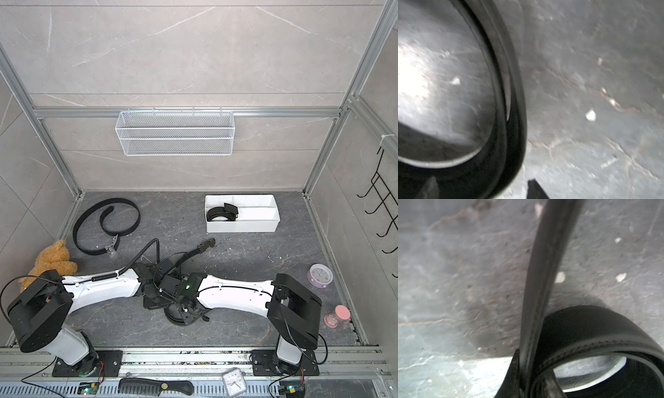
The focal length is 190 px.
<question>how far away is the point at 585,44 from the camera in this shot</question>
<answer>5.1 inches</answer>
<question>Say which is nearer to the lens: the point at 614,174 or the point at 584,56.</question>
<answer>the point at 584,56</answer>
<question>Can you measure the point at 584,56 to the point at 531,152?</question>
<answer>2.9 inches</answer>
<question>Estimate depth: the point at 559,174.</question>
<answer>6.4 inches</answer>
